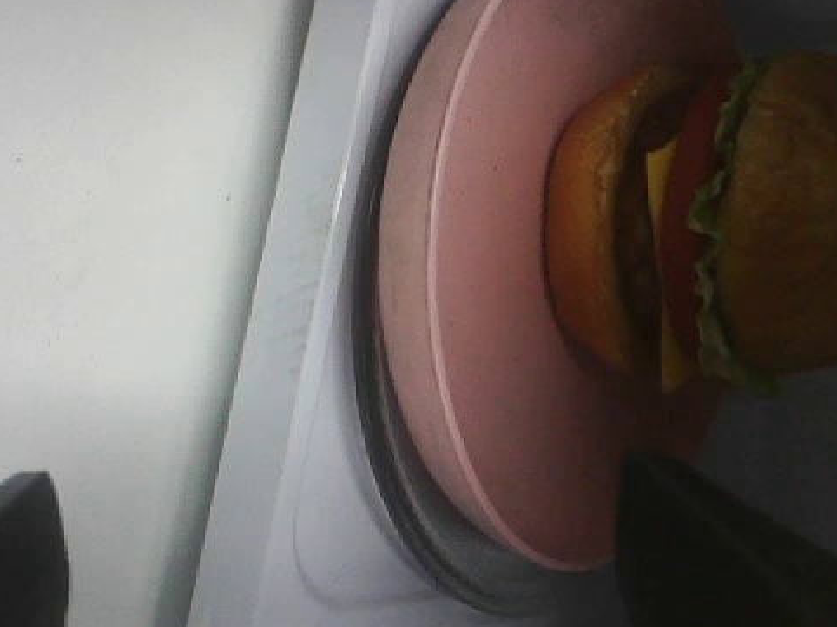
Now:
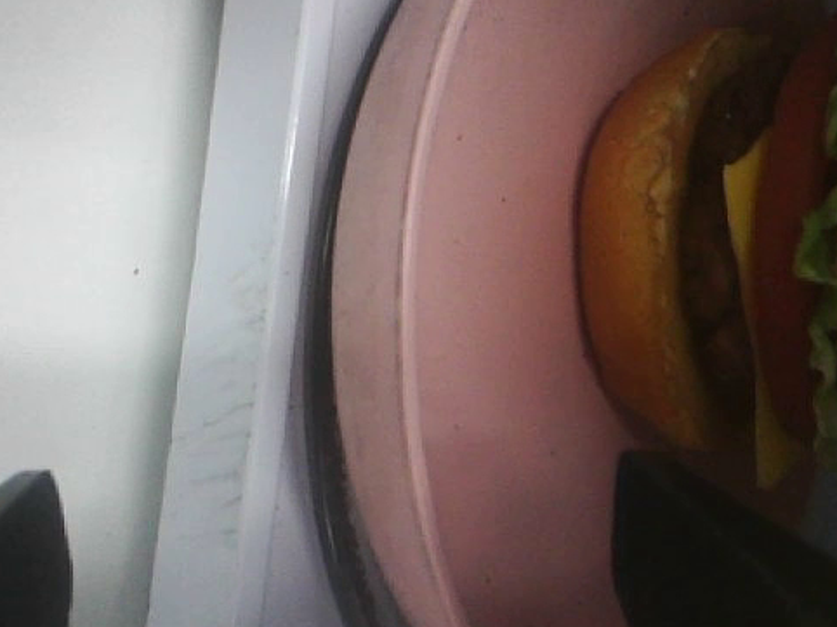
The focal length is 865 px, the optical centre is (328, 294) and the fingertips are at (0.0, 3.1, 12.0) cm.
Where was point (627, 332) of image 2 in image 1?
[575, 271]
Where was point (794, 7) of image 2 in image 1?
[713, 51]
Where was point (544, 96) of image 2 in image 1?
[530, 98]
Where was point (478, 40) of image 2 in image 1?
[489, 56]
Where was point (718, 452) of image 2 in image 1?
[638, 374]
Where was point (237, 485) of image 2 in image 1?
[301, 338]
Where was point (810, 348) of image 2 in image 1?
[695, 278]
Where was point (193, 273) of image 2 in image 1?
[275, 196]
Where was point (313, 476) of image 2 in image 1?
[354, 334]
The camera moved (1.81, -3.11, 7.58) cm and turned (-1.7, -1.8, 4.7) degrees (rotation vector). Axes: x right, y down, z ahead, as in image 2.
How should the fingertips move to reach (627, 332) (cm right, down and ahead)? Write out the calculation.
In image 1: (575, 271)
Lens distortion: small
Without the rotation = (575, 271) rotated by (1.7, 1.8, -4.7) degrees = (601, 223)
Disparity in y = 223 - 332 = -109 px
Pixels from centre = 223 - 294 = -71 px
Depth = (focal length * move down - pixels from centre * move ahead) / disparity = (865 * (-3.11) - (-71) * 7.58) / (-109) = (-2690.15 - (-538.18)) / (-109) = -2151.97 / (-109) = 19.7 cm
Right of the camera = (x - centre x) * depth / focal length = (627 - 328) * 19.7 / 865 = 6.8 cm
Down from the camera = (y - centre y) * depth / focal length = (332 - 294) * 19.7 / 865 = 0.9 cm
Offset = (right, down, depth) - fingertips = (6.8, 0.9, 19.7) - (0.0, 3.1, 12.0) = (6.8, -2.2, 7.7) cm
Between the fingers? no
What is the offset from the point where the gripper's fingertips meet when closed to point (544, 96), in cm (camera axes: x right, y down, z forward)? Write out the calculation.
In image 1: (530, 98)
Lens distortion: small
Without the rotation = (530, 98) rotated by (1.7, 1.8, -4.7) degrees = (542, 52)
Disparity in y = 52 - 96 = -44 px
Pixels from centre = 52 - 294 = -242 px
Depth = (focal length * move down - pixels from centre * move ahead) / disparity = (865 * (-3.11) - (-242) * 7.58) / (-44) = (-2690.15 - (-1834.36)) / (-44) = -855.79 / (-44) = 19.4 cm
Right of the camera = (x - centre x) * depth / focal length = (544 - 328) * 19.4 / 865 = 4.8 cm
Down from the camera = (y - centre y) * depth / focal length = (96 - 294) * 19.4 / 865 = -4.4 cm
Offset = (right, down, depth) - fingertips = (4.8, -4.4, 19.4) - (0.0, 3.1, 12.0) = (4.8, -7.5, 7.4) cm
Between the fingers? no
